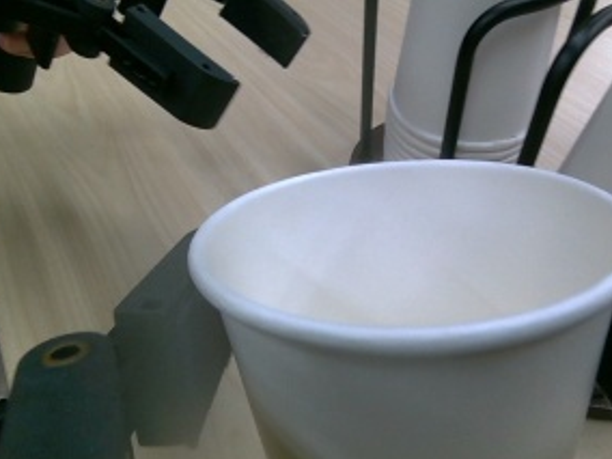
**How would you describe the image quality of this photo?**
The image is somewhat soft and grainy, although the main objects remain clearly recognisable.

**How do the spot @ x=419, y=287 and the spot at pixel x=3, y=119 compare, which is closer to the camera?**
The spot @ x=419, y=287.

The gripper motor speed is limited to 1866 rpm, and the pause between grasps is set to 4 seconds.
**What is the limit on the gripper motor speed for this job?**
The gripper motor speed is limited to 1866 rpm.

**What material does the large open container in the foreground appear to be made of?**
White paper

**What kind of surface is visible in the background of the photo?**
A light wood-grain surface

